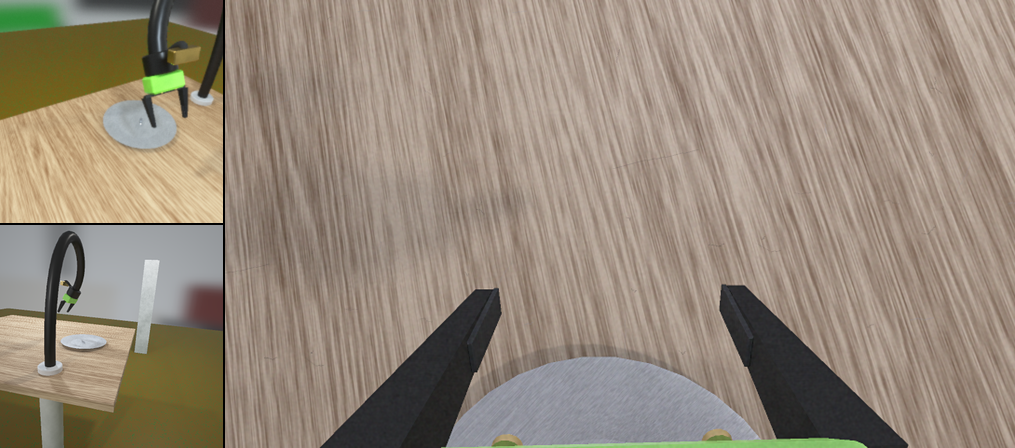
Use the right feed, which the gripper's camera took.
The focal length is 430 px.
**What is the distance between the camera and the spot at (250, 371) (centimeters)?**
31.4 centimeters

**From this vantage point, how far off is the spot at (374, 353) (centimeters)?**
30.7 centimeters

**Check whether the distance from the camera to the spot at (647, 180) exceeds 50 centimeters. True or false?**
False

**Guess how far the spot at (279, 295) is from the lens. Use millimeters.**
321 millimeters

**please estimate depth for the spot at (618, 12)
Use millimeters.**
329 millimeters

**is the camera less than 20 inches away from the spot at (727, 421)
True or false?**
True

